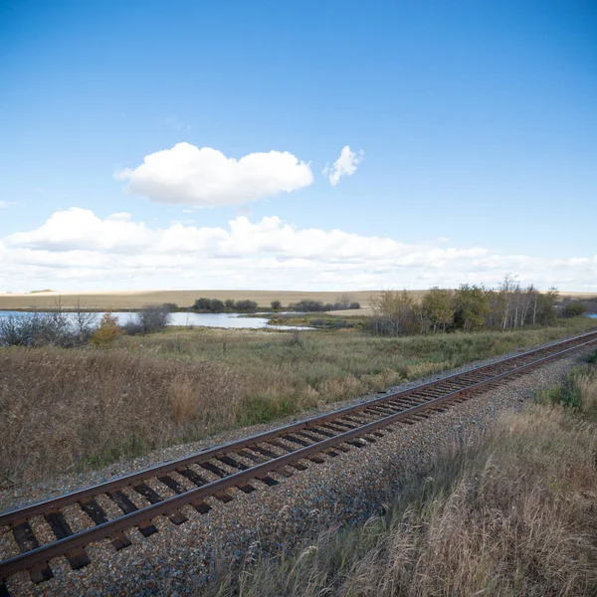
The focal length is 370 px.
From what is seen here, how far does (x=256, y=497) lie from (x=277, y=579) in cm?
178

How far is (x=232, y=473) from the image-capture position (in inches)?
218

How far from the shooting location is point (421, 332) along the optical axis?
48969mm

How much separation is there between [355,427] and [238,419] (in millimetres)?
2771

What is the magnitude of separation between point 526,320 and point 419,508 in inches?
2667

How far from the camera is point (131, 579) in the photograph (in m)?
3.44

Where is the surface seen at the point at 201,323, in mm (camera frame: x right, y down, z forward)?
(-20045, 5243, 75438)

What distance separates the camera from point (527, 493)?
13.9 ft

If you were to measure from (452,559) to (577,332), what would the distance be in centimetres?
3796

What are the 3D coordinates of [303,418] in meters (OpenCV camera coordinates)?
(0.13, 2.82, 8.59)

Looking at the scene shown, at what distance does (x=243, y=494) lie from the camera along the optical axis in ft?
16.1

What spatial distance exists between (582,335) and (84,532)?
3328 cm

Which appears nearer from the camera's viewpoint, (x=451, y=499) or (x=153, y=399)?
(x=451, y=499)

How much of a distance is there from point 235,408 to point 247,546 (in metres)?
4.86

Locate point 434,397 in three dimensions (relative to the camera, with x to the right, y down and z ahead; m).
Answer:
(3.71, 2.71, 9.98)

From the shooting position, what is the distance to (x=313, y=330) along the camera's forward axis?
195 ft

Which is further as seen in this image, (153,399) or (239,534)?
(153,399)

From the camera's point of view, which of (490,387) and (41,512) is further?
(490,387)

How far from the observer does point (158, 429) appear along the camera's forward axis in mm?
7508

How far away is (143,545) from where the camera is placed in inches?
151

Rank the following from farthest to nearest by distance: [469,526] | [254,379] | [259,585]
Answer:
[254,379] → [469,526] → [259,585]

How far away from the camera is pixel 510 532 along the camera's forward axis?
11.7 ft

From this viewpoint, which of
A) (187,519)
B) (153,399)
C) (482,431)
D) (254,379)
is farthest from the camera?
(254,379)
